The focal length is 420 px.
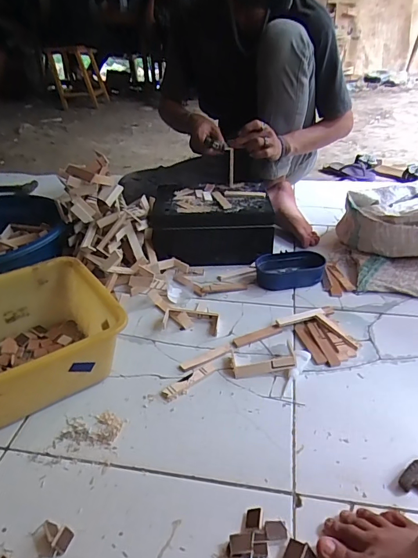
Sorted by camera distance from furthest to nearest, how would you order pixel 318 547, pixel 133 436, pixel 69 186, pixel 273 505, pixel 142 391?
pixel 69 186, pixel 142 391, pixel 133 436, pixel 273 505, pixel 318 547

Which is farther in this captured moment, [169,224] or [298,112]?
[298,112]

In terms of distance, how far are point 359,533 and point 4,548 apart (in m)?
0.396

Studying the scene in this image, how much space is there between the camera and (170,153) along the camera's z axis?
2.291 m

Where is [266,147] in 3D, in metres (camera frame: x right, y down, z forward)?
(0.135, -0.308, 0.979)

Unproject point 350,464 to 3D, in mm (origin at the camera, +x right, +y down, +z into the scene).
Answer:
(189, 248, 557)

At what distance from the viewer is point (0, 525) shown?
1.612 feet

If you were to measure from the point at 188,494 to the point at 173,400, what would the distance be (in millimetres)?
151

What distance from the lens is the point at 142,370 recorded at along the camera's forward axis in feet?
2.318

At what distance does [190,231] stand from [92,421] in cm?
46.6

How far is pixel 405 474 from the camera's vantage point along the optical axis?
1.735 ft

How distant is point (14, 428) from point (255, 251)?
24.03 inches

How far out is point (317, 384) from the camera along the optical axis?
0.678 m

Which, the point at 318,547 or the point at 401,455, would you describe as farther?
the point at 401,455

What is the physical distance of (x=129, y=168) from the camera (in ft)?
7.105

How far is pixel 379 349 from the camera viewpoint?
0.739m

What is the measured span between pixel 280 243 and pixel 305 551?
72.4 cm

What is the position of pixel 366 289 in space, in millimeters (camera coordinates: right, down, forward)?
(331, 21, 874)

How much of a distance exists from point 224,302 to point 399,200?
0.566 metres

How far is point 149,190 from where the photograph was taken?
114.2 centimetres

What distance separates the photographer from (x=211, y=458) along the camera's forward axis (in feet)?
1.858

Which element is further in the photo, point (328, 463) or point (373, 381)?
point (373, 381)

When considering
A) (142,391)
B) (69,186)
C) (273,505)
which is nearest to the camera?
(273,505)
